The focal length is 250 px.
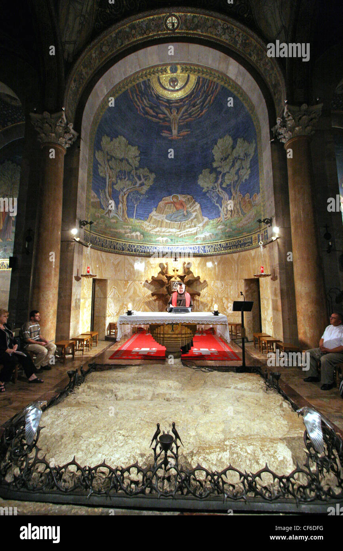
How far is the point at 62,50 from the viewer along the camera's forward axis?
838 centimetres

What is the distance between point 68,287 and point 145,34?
10.2 meters

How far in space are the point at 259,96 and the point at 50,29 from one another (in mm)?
7427

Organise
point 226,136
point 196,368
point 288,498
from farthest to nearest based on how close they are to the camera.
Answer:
point 226,136
point 196,368
point 288,498

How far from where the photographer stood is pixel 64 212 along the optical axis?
894cm

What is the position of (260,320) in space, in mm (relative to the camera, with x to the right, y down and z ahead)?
(3870, 1957, 10859)

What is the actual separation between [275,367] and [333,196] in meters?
5.76

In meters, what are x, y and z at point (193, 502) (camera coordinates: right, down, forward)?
(0.20, 2.05, 2.25)

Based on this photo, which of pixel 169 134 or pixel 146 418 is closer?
pixel 146 418

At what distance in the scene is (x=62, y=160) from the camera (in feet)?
27.6

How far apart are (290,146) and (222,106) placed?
19.2 feet

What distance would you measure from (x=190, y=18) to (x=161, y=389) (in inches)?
502

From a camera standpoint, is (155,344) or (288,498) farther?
(155,344)

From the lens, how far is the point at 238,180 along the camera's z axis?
11.8 m

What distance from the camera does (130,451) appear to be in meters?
2.93

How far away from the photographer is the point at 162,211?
1384 centimetres

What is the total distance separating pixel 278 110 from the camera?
8625 millimetres

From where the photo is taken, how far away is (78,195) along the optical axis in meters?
9.20

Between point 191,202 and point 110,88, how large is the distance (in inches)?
246

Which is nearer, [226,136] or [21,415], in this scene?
[21,415]

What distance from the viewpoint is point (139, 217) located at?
1337 cm

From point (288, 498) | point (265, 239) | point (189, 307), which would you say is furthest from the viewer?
point (265, 239)

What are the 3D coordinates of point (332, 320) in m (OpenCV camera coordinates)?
(3.52, 0.97, 5.46)
